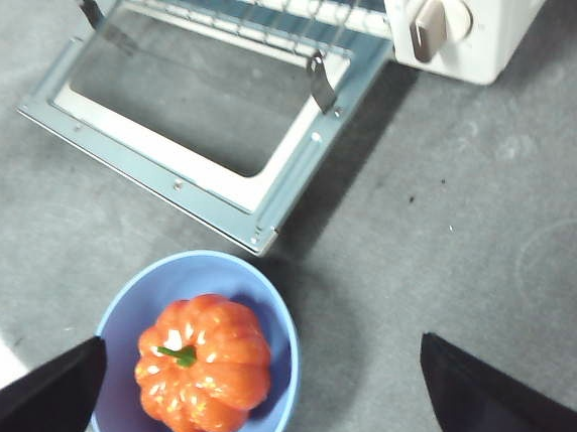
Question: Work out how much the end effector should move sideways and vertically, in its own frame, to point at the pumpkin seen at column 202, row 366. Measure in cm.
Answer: 3.4 to the left, then 8.3 down

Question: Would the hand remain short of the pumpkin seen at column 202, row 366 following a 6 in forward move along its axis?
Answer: no

